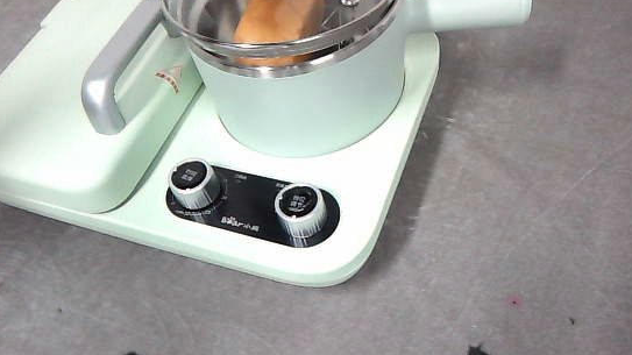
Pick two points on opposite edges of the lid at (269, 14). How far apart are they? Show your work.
Actual span ≈ 14.3 cm
Edge pixels: (167, 14), (383, 14)
Apparent span = 383 - 167 = 216 px
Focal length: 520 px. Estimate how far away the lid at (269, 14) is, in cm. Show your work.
Depth = focal length × actual span / apparent span = 520 × 14.3 / 216 = 34.4 cm
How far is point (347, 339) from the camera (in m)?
0.371
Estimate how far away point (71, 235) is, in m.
0.463
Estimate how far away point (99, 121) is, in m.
0.381
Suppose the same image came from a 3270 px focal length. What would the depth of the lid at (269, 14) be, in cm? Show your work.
Depth = focal length × actual span / apparent span = 3270 × 14.3 / 216 = 216.5 cm
